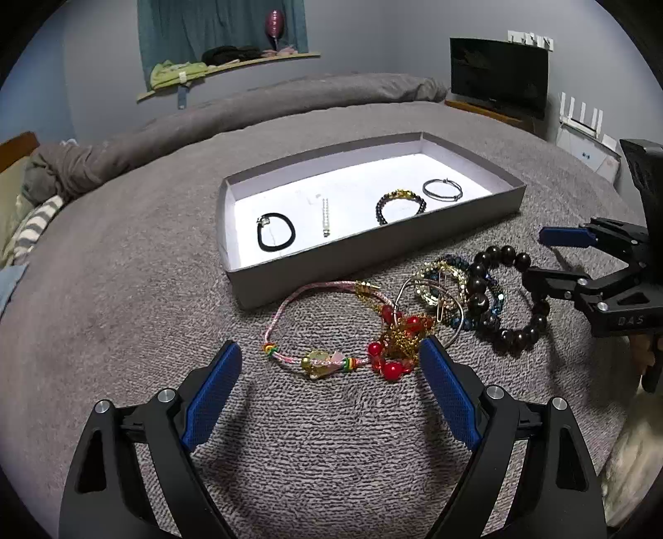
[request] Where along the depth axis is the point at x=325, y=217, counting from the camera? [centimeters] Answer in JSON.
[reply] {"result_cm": 23.6}
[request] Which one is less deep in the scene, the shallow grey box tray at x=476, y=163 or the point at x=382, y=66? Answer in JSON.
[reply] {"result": "shallow grey box tray at x=476, y=163"}
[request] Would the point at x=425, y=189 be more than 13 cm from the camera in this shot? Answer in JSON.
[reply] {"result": true}
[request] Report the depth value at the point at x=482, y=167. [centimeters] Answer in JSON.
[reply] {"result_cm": 25.1}
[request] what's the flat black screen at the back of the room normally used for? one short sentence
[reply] It's normally used for watching shows and videos.
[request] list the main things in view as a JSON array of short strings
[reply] ["bed", "grey bedspread", "shallow box", "bracelets", "gripper jaws", "TV", "curtain", "pillow", "white router-like device with antennas", "balloon"]
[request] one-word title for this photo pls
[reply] Bracelets
